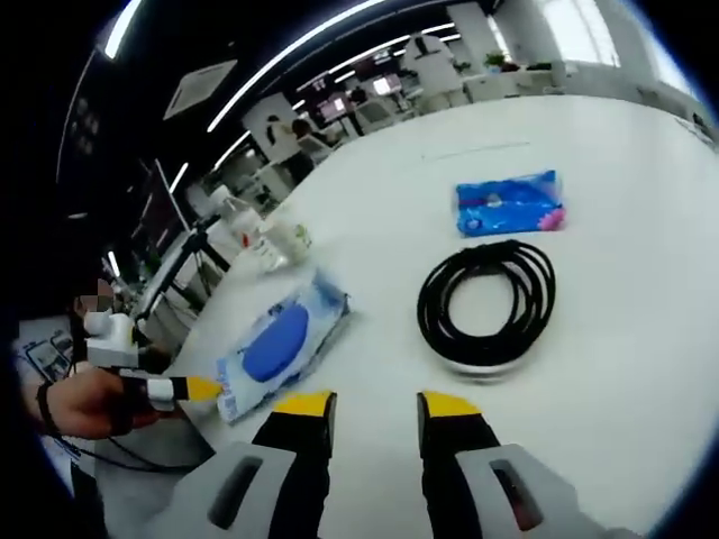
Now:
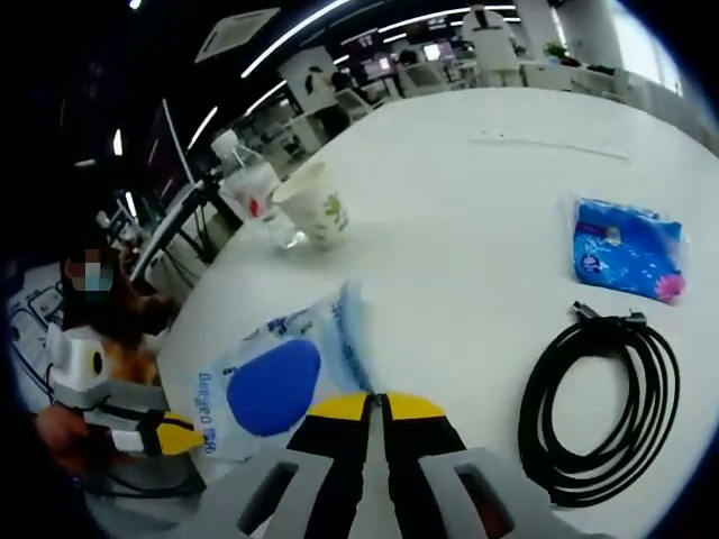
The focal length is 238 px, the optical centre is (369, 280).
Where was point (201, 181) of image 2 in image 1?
[195, 228]
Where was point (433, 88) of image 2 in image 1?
[384, 121]
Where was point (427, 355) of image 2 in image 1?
[364, 300]
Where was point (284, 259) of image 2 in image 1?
[270, 276]
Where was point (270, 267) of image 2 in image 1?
[261, 284]
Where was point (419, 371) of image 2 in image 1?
[360, 309]
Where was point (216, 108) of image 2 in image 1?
[186, 164]
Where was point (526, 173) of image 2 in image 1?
[435, 180]
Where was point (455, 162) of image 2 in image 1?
[386, 186]
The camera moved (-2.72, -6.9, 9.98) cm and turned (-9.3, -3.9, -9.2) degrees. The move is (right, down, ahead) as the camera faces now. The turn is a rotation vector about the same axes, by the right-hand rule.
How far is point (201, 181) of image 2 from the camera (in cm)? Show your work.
Same point in image 1: (195, 228)
Lens distortion: too large to triangulate
Depth by eye ≈ 39.8 cm
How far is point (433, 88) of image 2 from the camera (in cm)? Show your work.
Same point in image 1: (384, 121)
Lens distortion: too large to triangulate
Depth by eye ≈ 186.2 cm
